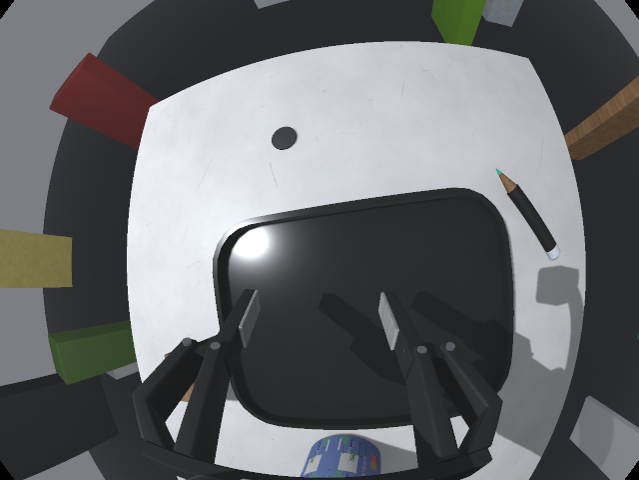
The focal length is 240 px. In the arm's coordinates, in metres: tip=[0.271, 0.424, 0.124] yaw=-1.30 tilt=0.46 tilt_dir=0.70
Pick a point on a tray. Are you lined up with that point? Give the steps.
Tray: at (334, 299)
Where the gripper would land: (331, 291)
Offset right in the image ≈ 0.003 m
Offset up in the image ≈ -0.006 m
Image right, in the arm's axes = (cos(yaw), sin(yaw)) = (cos(-1.30), sin(-1.30)) = (0.267, -0.964)
Image up, in the arm's axes = (-sin(yaw), cos(yaw)) = (0.964, 0.267)
Move = offset right · image right + offset up · image up = 0.003 · (0.267, -0.964) + (-0.006) · (0.964, 0.267) = (-0.005, -0.004) m
Goal = tip + move = (0.271, 0.424) + (-0.005, -0.004) = (0.266, 0.420) m
Distance to move = √((-0.005)² + (-0.004)²) = 0.006 m
Lined up (within 0.02 m)? 0.006 < 0.02, so yes
